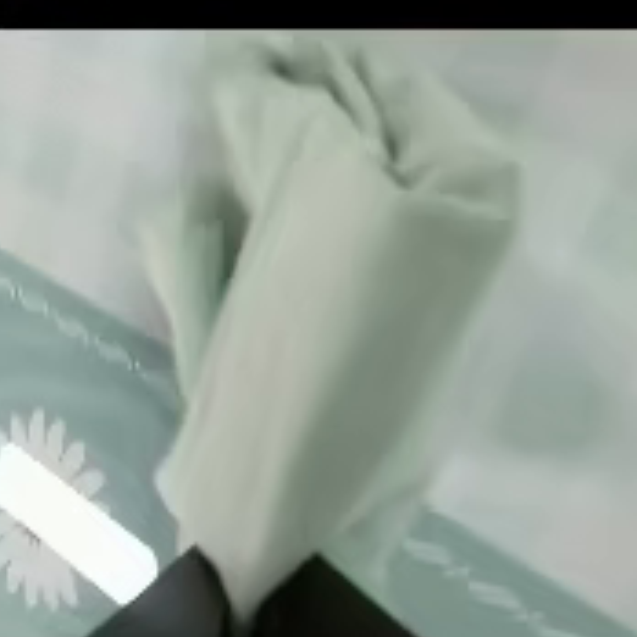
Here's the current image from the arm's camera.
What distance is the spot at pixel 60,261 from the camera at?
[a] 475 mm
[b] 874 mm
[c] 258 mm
a
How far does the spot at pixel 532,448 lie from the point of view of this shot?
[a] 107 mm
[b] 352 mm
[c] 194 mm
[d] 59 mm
b
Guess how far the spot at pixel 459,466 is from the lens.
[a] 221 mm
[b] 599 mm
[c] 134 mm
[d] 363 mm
d
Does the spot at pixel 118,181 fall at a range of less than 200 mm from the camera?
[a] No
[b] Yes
a
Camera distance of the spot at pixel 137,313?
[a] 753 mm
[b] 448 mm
b
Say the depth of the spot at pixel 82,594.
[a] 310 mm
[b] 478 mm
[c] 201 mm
b
